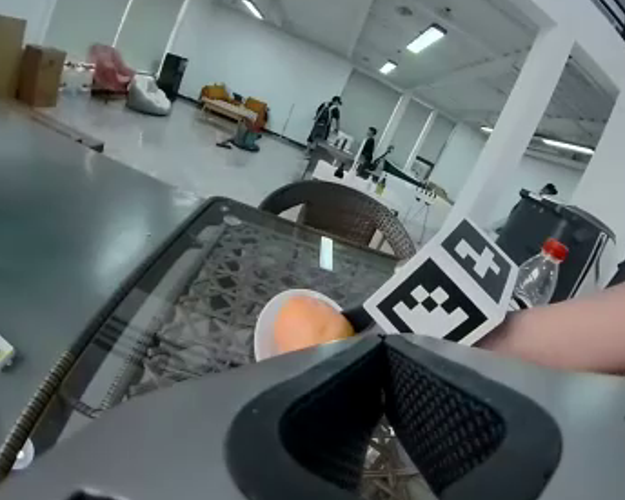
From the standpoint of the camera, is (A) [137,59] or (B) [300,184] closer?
(B) [300,184]

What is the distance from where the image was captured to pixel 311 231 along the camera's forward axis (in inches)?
22.93

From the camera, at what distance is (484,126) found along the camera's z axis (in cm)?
393.3

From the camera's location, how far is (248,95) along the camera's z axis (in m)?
5.18

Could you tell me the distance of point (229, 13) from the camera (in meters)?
4.43

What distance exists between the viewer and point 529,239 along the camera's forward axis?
4.347 feet

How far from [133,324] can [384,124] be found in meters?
5.21

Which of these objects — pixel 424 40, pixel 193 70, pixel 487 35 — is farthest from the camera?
pixel 193 70

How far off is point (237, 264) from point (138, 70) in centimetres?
626.9

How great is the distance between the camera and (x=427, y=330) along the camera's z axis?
0.538ft

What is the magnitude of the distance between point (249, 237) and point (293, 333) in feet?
0.86

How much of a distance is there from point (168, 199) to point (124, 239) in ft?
1.81

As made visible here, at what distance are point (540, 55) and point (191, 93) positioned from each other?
20.554 ft

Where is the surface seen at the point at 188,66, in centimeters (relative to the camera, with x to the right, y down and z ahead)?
(-285.0, -373.8, 504.1)

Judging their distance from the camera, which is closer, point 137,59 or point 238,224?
point 238,224

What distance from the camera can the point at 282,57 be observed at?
15.437 ft

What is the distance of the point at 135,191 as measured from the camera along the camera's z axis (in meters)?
1.76

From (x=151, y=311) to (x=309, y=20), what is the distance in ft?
19.26

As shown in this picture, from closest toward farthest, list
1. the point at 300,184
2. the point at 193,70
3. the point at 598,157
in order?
the point at 300,184 < the point at 598,157 < the point at 193,70

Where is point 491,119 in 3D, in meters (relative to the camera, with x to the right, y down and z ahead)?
(3.077, -2.262, 3.758)

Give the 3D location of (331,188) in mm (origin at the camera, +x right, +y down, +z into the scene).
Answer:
(64, -219, 961)

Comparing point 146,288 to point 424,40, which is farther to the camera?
point 424,40

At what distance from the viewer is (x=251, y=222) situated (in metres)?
0.53
